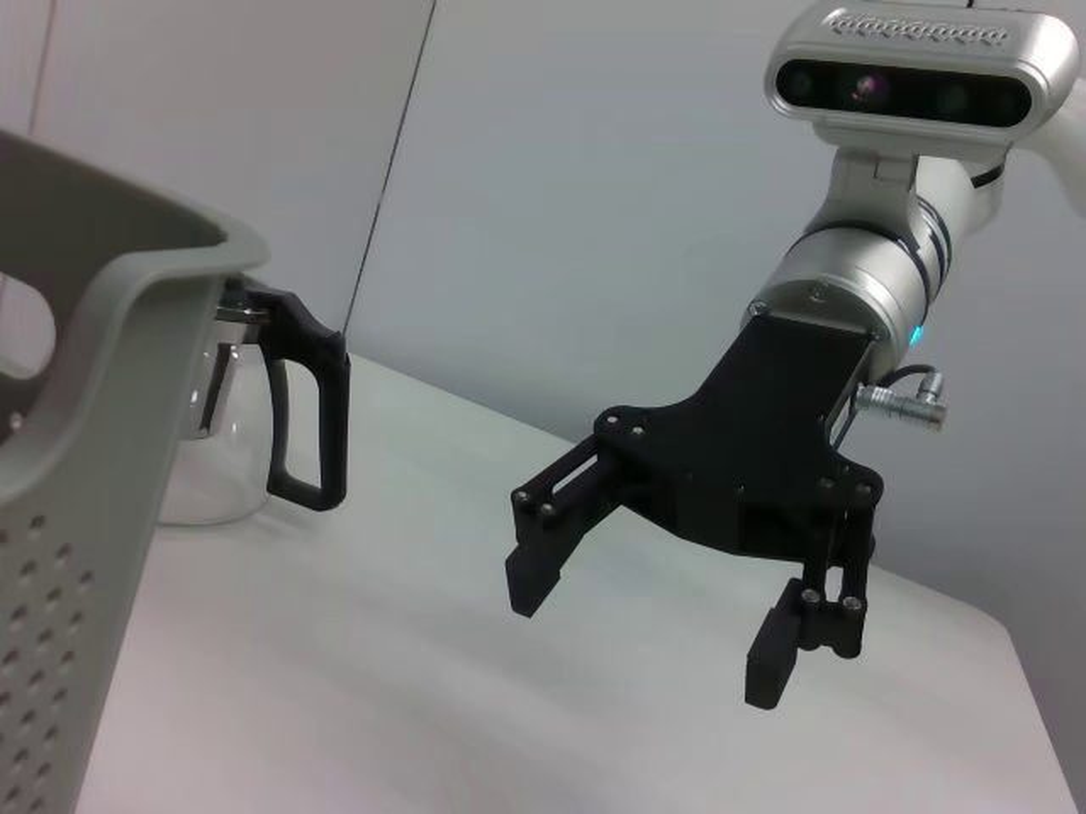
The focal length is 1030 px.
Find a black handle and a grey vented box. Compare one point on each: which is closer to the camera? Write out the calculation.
Black handle: at (292, 338), depth ≈ 49.7 cm
Grey vented box: at (129, 263), depth ≈ 19.1 cm
Depths: 19.1 < 49.7
Closer: grey vented box
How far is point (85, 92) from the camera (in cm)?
53.3
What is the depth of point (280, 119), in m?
0.710
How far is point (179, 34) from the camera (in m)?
0.583
